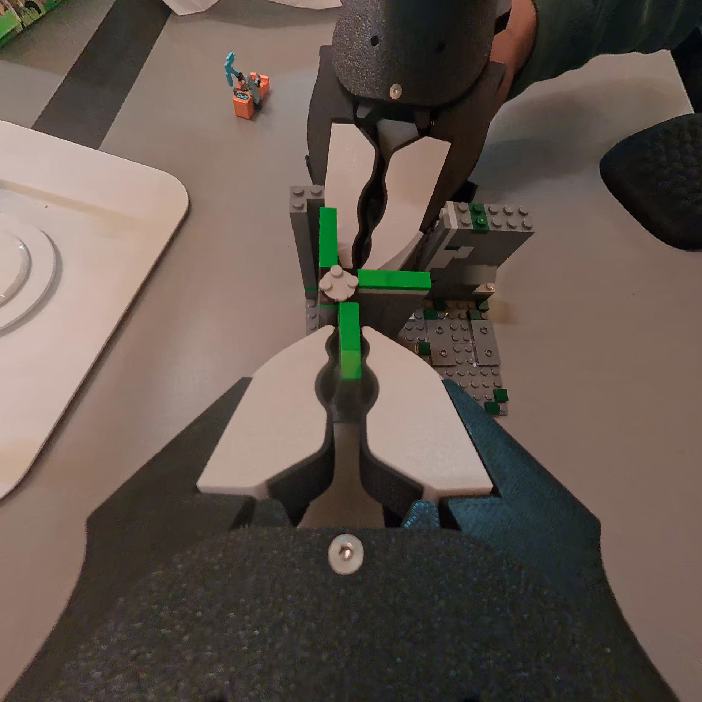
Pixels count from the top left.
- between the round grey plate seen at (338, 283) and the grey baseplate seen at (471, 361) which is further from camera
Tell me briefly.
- I think the grey baseplate.
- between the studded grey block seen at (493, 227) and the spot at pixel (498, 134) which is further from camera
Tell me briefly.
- I think the spot at pixel (498, 134).
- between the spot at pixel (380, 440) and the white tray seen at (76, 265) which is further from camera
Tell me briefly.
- I think the white tray seen at (76, 265).
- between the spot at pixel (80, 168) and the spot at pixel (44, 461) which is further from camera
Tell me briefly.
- I think the spot at pixel (80, 168).
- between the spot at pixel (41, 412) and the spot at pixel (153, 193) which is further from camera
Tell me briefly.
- I think the spot at pixel (153, 193).
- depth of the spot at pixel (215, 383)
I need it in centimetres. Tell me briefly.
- 17.4 cm, roughly.
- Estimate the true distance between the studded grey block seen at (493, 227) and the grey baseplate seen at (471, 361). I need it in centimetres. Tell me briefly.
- About 8.8 cm.
